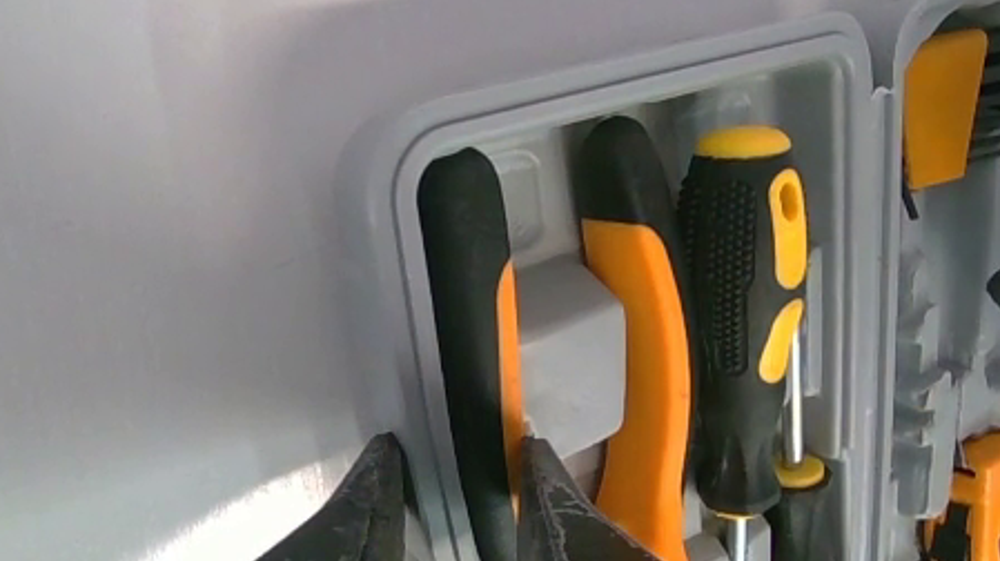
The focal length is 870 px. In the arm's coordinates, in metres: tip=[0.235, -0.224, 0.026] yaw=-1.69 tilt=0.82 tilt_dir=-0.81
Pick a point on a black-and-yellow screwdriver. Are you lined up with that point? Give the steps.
Black-and-yellow screwdriver: at (742, 194)
Spot straight below the gripper: (460, 461)
Offset right in the picture ≈ 0.052 m
Offset up in the picture ≈ 0.044 m
Picture right, in the arm's axes = (cos(yaw), sin(yaw)) = (cos(-1.69), sin(-1.69)) = (-0.119, -0.993)
Picture up, in the arm's axes = (-sin(yaw), cos(yaw)) = (0.993, -0.119)
Move = offset right * picture right + offset up * picture up = 0.052 * (-0.119, -0.993) + 0.044 * (0.993, -0.119) = (0.038, -0.057) m
Goal = tip + move = (0.235, -0.224) + (0.038, -0.057) = (0.273, -0.281) m
Distance to move = sqrt(0.038^2 + (-0.057)^2) = 0.069 m
Lined up (within 0.02 m)? 0.069 >= 0.02, so no
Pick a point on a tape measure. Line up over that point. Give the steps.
Tape measure: at (998, 528)
Spot straight below the gripper: (460, 461)
Offset right in the picture ≈ 0.197 m
Offset up in the picture ≈ -0.069 m
Picture right, in the arm's axes = (cos(yaw), sin(yaw)) = (cos(-1.69), sin(-1.69)) = (-0.119, -0.993)
Picture up, in the arm's axes = (-sin(yaw), cos(yaw)) = (0.993, -0.119)
Move = offset right * picture right + offset up * picture up = 0.197 * (-0.119, -0.993) + (-0.069) * (0.993, -0.119) = (-0.092, -0.187) m
Goal = tip + move = (0.235, -0.224) + (-0.092, -0.187) = (0.143, -0.411) m
Distance to move = sqrt((-0.092)^2 + (-0.187)^2) = 0.208 m
Lined up before moving (within 0.02 m)? 0.208 >= 0.02, so no
